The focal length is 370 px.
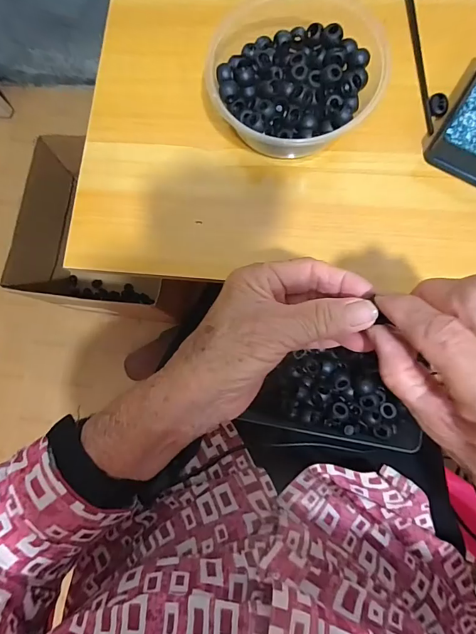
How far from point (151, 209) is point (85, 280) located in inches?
22.83

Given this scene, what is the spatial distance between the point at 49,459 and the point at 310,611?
174 millimetres

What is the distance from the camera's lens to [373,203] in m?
0.33

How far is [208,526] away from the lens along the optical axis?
0.31 metres

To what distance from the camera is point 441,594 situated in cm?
32.4

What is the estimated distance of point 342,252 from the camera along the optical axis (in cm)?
32.4

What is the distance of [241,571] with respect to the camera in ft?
0.87

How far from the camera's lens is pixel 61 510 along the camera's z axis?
0.23 metres

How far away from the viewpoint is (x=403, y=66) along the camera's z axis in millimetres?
347

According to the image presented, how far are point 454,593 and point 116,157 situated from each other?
0.48 metres

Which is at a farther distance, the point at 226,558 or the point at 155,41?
the point at 155,41

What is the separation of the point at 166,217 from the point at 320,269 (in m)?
0.17

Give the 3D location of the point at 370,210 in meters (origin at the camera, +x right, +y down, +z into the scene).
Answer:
(0.115, -0.095, 0.330)

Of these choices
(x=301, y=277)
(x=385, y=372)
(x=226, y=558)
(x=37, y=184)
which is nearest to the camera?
(x=385, y=372)

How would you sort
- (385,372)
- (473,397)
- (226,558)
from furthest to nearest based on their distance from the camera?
(226,558) → (385,372) → (473,397)

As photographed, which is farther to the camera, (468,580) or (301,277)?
(468,580)

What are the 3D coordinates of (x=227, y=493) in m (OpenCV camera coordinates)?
(-0.010, 0.149, 0.328)

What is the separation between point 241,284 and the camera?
0.23 meters

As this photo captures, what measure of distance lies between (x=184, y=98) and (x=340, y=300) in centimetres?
27.0

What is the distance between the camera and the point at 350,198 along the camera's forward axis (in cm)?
33.4

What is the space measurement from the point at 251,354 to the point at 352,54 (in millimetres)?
273

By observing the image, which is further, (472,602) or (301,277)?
(472,602)

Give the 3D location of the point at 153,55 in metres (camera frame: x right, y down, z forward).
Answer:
(-0.086, -0.266, 0.357)
